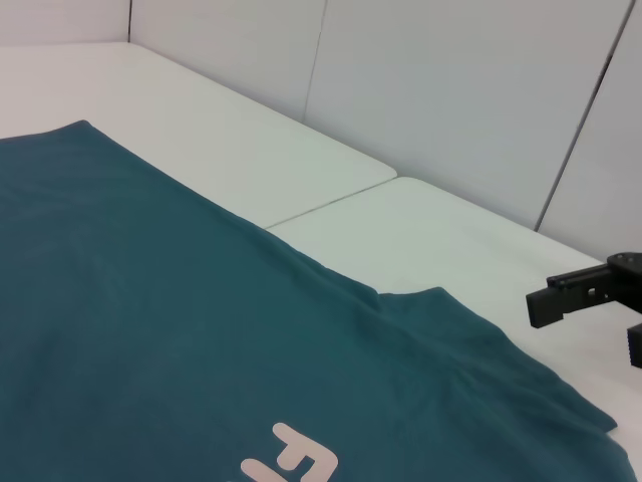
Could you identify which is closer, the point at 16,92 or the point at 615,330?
the point at 615,330

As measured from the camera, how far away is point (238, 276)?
512mm

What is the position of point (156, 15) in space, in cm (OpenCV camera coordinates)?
(-25.4, -36.9, 99.4)

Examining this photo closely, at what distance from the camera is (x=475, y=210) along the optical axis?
2.484 ft

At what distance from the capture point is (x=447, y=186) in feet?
2.65

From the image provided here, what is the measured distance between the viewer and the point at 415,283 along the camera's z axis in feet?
1.89

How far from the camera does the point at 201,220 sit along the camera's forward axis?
1.893ft

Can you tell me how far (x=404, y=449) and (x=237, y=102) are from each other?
2.112ft

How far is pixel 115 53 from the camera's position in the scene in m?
0.97

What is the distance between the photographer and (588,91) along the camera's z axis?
0.69 metres

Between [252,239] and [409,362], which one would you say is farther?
[252,239]

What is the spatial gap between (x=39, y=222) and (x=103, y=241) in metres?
0.06

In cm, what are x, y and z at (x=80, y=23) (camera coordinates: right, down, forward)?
(-36.2, -34.3, 95.8)

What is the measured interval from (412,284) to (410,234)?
0.10 meters

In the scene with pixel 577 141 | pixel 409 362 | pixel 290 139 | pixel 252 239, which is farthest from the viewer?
pixel 290 139

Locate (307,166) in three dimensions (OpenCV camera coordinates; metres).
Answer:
(-0.009, -0.098, 0.762)

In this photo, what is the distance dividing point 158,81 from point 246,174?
0.30 meters

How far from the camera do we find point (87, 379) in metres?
0.38

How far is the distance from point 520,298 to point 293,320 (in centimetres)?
24.5

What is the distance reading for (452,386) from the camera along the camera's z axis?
17.40 inches

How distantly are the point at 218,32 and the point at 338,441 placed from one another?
73.5 centimetres

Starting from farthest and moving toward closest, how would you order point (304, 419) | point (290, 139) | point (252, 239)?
point (290, 139), point (252, 239), point (304, 419)

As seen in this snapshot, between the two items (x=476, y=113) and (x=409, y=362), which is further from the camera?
(x=476, y=113)
